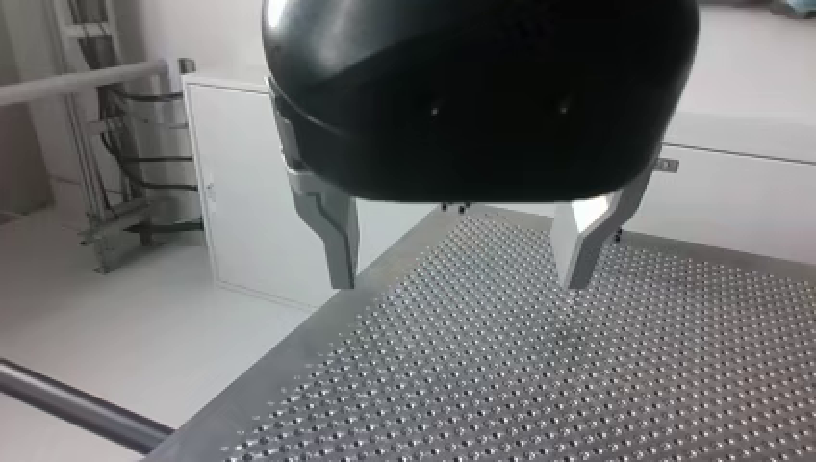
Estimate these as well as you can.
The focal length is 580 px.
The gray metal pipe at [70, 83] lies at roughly 76.5 inches from the camera.
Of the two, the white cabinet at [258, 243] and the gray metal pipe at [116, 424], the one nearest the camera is the gray metal pipe.
